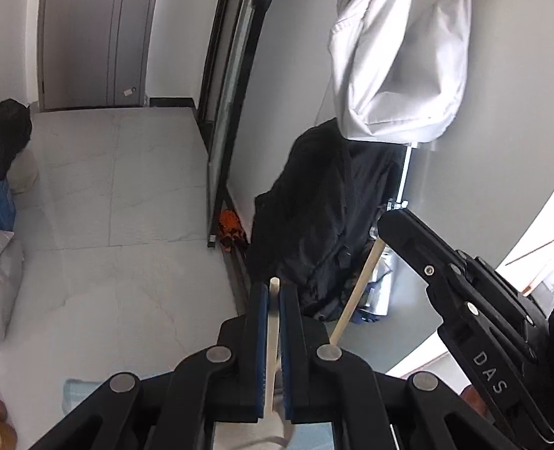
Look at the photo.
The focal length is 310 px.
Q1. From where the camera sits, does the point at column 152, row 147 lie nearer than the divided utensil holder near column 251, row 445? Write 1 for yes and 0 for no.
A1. 0

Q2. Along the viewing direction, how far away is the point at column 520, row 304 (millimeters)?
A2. That's 136 mm.

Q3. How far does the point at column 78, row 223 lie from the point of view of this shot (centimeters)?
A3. Close to 109.2 cm.

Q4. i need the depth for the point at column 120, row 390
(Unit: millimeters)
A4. The camera is 62 mm from the point at column 120, row 390.

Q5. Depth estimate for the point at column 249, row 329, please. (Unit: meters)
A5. Roughly 0.089 m.

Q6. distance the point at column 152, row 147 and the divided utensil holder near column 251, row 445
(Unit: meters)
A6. Looks like 1.706 m.

